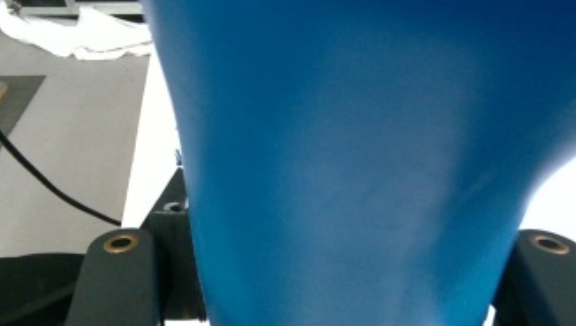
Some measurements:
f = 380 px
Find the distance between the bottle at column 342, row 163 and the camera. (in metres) 0.05 m
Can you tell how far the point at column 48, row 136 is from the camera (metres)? 1.30 m
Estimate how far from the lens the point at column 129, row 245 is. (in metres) 0.07 m
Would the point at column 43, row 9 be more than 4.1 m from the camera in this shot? no
